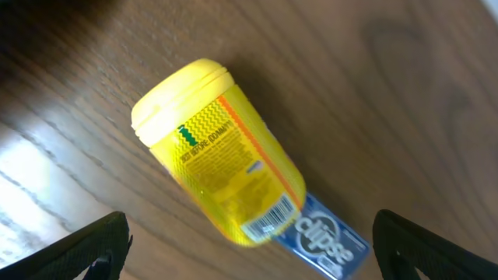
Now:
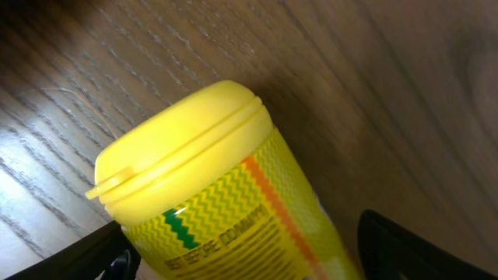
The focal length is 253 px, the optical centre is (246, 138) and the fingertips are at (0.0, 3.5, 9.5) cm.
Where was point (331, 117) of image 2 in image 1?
[279, 83]
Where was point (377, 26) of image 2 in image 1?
[306, 18]
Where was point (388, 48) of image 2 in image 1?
[315, 33]
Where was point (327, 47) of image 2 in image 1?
[272, 35]
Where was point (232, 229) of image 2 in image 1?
[214, 133]
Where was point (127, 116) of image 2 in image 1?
[137, 90]
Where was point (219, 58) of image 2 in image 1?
[198, 47]
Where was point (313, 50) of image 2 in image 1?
[263, 38]
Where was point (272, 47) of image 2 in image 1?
[234, 37]
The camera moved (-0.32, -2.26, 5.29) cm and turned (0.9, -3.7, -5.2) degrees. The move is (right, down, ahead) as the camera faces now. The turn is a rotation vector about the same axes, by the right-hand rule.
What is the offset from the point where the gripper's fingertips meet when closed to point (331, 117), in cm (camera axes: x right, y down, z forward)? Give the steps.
Match in image 1: (279, 83)
Lens distortion: small
Without the rotation = (279, 83) rotated by (-0.9, 3.7, 5.2) degrees = (300, 91)
Shift in x = 300 - 331 = -31 px
Pixels from centre = 300 - 246 = 54 px
Depth = (focal length · move right - pixels from centre · move ahead) / shift = (253 · (-0.32) - 54 · 5.29) / (-31) = (-80.96 - 285.66) / (-31) = -366.62 / (-31) = 11.8 cm
Right of the camera = (x - centre x) · depth / focal length = (331 - 246) · 11.8 / 253 = 4.0 cm
Down from the camera = (y - centre y) · depth / focal length = (117 - 138) · 11.8 / 253 = -1.0 cm
Offset = (right, down, depth) - fingertips = (4.0, -1.0, 11.8) - (0.0, 3.5, 9.5) = (4.0, -4.5, 2.3) cm
Is that point where the fingertips would close? no
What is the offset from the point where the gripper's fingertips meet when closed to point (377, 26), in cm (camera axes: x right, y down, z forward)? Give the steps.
Match in image 1: (306, 18)
Lens distortion: small
Without the rotation = (306, 18) rotated by (-0.9, 3.7, 5.2) degrees = (334, 27)
Shift in x = 334 - 377 = -43 px
Pixels from centre = 334 - 246 = 88 px
Depth = (focal length · move right - pixels from centre · move ahead) / shift = (253 · (-0.32) - 88 · 5.29) / (-43) = (-80.96 - 465.52) / (-43) = -546.48 / (-43) = 12.7 cm
Right of the camera = (x - centre x) · depth / focal length = (377 - 246) · 12.7 / 253 = 6.6 cm
Down from the camera = (y - centre y) · depth / focal length = (26 - 138) · 12.7 / 253 = -5.6 cm
Offset = (right, down, depth) - fingertips = (6.6, -5.6, 12.7) - (0.0, 3.5, 9.5) = (6.6, -9.1, 3.2) cm
Is that point where the fingertips would close? no
